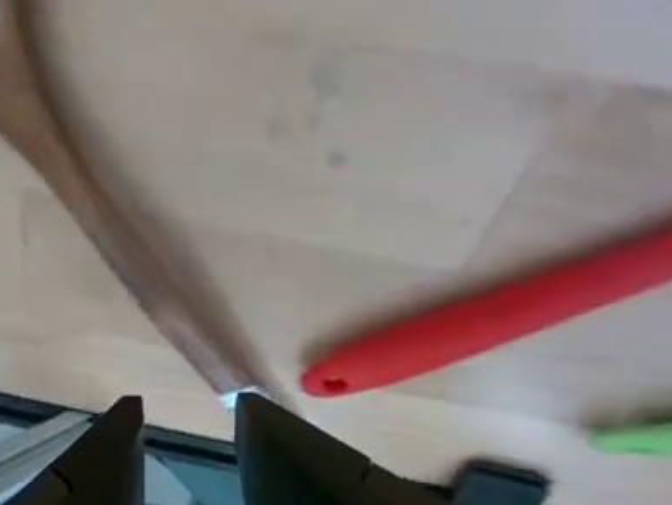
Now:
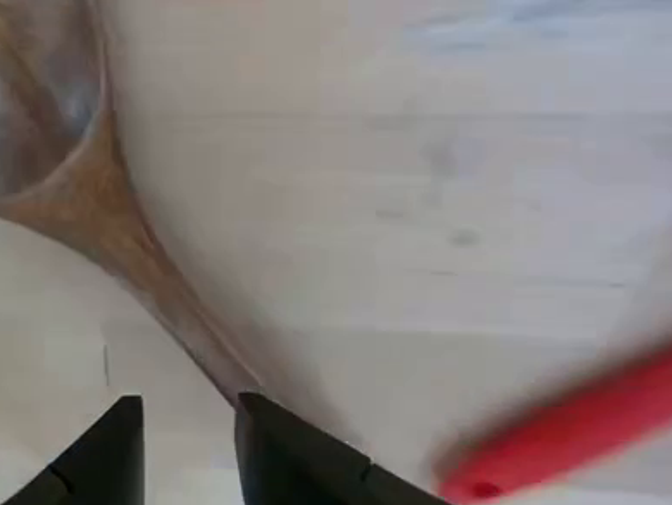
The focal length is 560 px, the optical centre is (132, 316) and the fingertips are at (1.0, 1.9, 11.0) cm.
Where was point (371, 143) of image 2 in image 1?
[261, 58]
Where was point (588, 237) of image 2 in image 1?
[449, 172]
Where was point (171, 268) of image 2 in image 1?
[75, 150]
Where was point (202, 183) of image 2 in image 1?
[104, 75]
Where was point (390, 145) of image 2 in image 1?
[278, 62]
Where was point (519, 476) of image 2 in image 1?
[373, 376]
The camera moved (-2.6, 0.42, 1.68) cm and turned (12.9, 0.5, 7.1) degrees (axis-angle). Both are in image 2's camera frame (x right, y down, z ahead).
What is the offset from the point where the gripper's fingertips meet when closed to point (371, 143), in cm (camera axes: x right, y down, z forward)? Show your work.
In image 1: (261, 58)
Lens distortion: small
Without the rotation = (261, 58) rotated by (-12.9, -0.5, -7.1) degrees = (224, 186)
Disparity in x = 224 - 371 = -147 px
Pixels from centre = 224 - 132 = 92 px
Depth = (focal length * move right - pixels from centre * move ahead) / disparity = (560 * (-2.6) - 92 * 1.68) / (-147) = (-1456 - 154.56) / (-147) = -1610.56 / (-147) = 11.0 cm
Right of the camera = (x - centre x) * depth / focal length = (371 - 132) * 11.0 / 560 = 4.7 cm
Down from the camera = (y - centre y) * depth / focal length = (143 - 316) * 11.0 / 560 = -3.4 cm
From the fingertips = (right, down, depth) - fingertips = (4.7, -3.4, 11.0) - (1.0, 1.9, 11.0) = (3.7, -5.3, 0.0) cm
Between the fingers? no
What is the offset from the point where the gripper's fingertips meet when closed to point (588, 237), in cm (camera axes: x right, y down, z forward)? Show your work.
In image 1: (449, 172)
Lens distortion: small
Without the rotation = (449, 172) rotated by (-12.9, -0.5, -7.1) degrees = (419, 265)
Disparity in x = 419 - 588 = -169 px
Pixels from centre = 419 - 132 = 287 px
Depth = (focal length * move right - pixels from centre * move ahead) / disparity = (560 * (-2.6) - 287 * 1.68) / (-169) = (-1456 - 482.16) / (-169) = -1938.16 / (-169) = 11.5 cm
Right of the camera: about 9.5 cm
Down from the camera: about -1.7 cm
From the fingertips = (right, down, depth) - fingertips = (9.5, -1.7, 11.5) - (1.0, 1.9, 11.0) = (8.5, -3.6, 0.5) cm
Between the fingers? no
